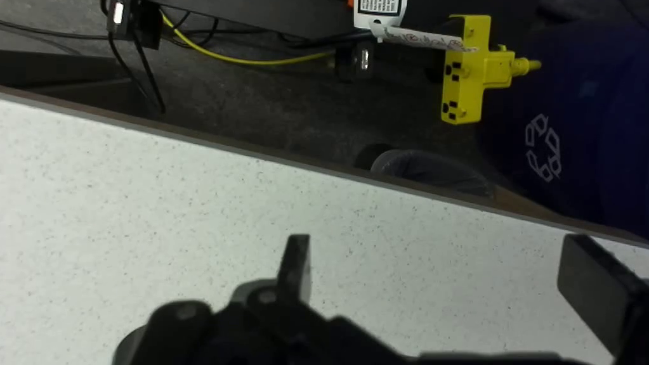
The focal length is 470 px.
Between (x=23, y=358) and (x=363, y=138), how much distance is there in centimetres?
94.2

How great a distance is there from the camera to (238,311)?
11.6cm

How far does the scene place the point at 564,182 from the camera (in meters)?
0.880

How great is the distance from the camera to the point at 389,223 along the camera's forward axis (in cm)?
39.2

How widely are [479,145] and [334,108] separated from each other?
0.409 m

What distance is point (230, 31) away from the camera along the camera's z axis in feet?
3.676

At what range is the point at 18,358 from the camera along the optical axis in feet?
1.244

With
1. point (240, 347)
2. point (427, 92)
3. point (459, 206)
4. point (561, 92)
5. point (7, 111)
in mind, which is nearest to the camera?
point (240, 347)

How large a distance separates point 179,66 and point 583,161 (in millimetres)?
894

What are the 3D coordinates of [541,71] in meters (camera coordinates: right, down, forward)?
(0.448, -0.229, 0.949)

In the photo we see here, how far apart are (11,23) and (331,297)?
1.078 m

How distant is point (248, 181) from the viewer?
14.52 inches

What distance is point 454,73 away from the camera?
0.463 meters

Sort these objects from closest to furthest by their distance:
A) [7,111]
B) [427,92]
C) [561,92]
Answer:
[7,111] < [561,92] < [427,92]

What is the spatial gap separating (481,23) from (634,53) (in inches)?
16.64

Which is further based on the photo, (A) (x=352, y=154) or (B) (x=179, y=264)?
(A) (x=352, y=154)

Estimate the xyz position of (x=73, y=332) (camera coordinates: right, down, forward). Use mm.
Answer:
(-202, 121, 380)

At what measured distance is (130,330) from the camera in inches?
15.19

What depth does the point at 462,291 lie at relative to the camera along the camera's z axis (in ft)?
1.369

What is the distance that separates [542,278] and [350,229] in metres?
0.192

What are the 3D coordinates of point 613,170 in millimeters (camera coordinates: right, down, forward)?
(460, -20, 723)

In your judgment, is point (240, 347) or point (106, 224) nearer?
point (240, 347)

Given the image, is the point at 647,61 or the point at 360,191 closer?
the point at 360,191
